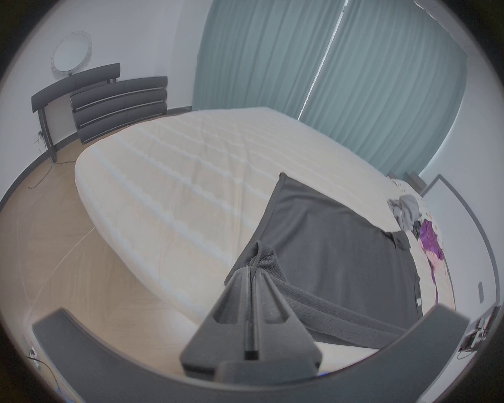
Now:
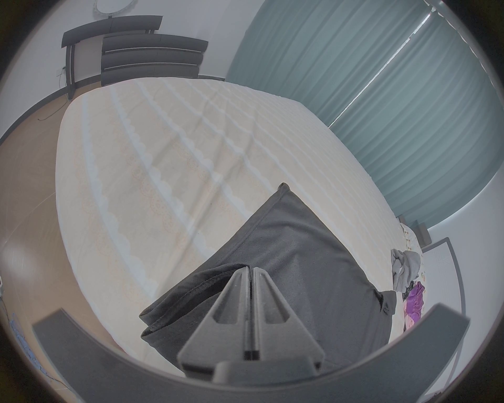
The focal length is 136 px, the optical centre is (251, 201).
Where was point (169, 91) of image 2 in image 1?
[168, 130]
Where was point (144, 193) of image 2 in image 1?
[197, 201]
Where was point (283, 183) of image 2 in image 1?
[281, 173]
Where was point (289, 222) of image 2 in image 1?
[295, 195]
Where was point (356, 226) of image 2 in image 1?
[347, 189]
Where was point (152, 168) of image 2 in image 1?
[193, 185]
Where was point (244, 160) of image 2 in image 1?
[249, 165]
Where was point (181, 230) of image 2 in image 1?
[232, 216]
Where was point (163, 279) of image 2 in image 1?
[234, 248]
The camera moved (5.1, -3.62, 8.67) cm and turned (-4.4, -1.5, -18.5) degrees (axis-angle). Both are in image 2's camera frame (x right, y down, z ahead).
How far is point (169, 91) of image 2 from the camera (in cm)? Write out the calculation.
Match in image 1: (168, 130)
Lens distortion: too large to triangulate
Depth by eye: about 26.7 cm
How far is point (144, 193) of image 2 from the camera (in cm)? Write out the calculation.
Match in image 1: (197, 201)
Lens distortion: too large to triangulate
Depth by eye: about 14.3 cm
